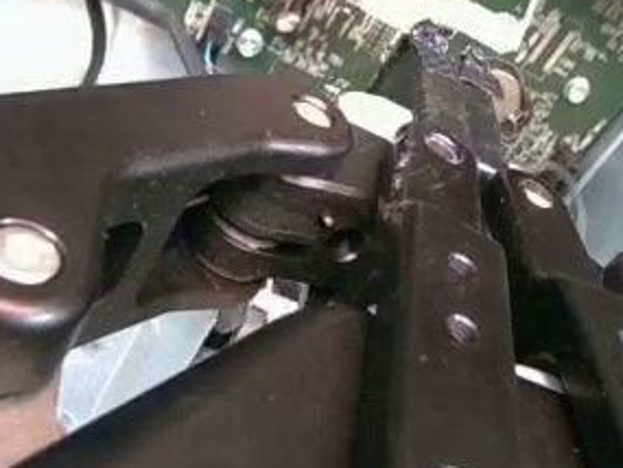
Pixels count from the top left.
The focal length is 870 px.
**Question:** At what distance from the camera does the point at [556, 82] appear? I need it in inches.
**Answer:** roughly 10.2 inches

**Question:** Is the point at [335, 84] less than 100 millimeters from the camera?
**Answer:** no

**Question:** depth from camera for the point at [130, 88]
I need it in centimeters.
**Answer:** roughly 9.9 centimeters

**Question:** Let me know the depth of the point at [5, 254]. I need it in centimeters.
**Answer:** roughly 7.0 centimeters

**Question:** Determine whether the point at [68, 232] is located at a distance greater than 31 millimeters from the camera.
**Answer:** yes

